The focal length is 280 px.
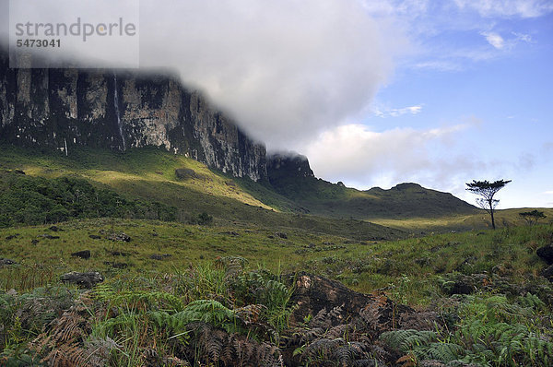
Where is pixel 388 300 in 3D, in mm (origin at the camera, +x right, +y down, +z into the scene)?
(1708, 1779, 4199)

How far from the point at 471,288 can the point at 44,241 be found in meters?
44.0

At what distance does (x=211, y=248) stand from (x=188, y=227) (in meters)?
23.1

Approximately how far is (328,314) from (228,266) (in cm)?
182

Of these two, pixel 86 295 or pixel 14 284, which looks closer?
pixel 86 295

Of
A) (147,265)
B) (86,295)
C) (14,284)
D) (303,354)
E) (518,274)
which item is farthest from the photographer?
(147,265)

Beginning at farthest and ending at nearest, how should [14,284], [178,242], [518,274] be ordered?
[178,242], [518,274], [14,284]

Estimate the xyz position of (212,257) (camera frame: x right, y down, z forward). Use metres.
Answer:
(-8.65, 10.02, 37.16)

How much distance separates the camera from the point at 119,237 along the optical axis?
39.6 metres

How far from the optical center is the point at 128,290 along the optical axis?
3.93 metres

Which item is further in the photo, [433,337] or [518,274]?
[518,274]

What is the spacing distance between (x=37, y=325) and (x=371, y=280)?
994cm

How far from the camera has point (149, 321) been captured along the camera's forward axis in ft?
10.2

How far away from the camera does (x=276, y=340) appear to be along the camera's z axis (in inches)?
121

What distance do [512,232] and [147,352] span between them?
15041 millimetres

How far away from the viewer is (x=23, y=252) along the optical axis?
3022cm

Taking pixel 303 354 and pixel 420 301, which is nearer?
pixel 303 354

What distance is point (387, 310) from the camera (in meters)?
4.00

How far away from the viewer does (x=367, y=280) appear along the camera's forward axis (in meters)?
10.6

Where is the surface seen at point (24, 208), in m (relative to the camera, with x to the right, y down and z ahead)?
(-58.90, 5.92, 64.31)

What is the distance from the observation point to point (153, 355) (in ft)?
8.73

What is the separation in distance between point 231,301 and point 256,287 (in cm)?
46

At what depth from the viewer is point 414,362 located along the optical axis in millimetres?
2652
